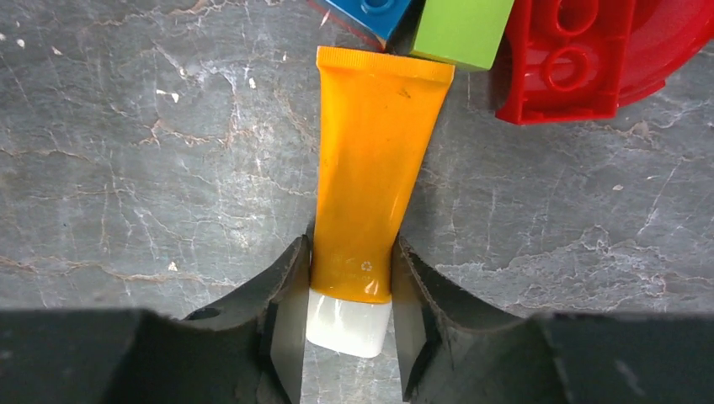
Point (355, 301) lies at roughly 13.9 centimetres from the camera.
Point (180, 271) lies at roughly 16.3 centimetres from the camera.
Point (74, 132) lies at roughly 14.7 centimetres from the camera.
Point (331, 151) lies at roughly 12.2 centimetres from the camera.
Point (36, 220) lies at roughly 16.0 centimetres from the camera.
